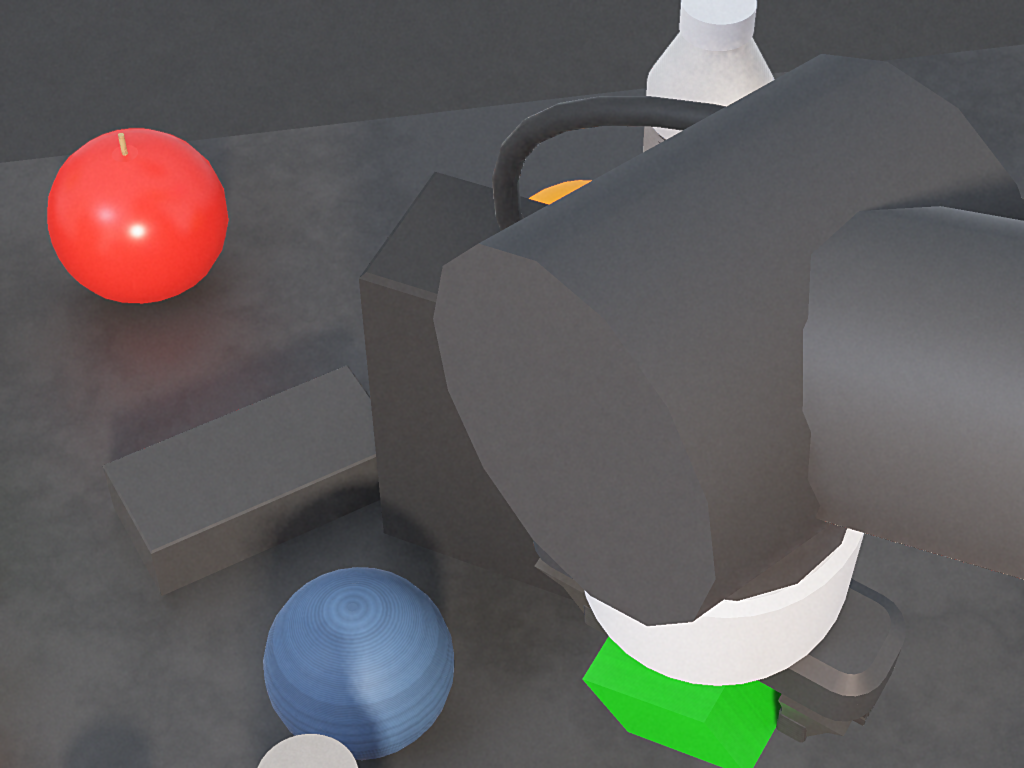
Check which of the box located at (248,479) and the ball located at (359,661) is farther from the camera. box
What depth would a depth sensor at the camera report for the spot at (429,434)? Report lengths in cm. 65.5
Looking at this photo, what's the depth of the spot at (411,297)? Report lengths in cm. 60.6
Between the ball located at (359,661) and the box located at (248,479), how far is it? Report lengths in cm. 12.2
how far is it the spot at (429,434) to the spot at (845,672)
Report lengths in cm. 21.9
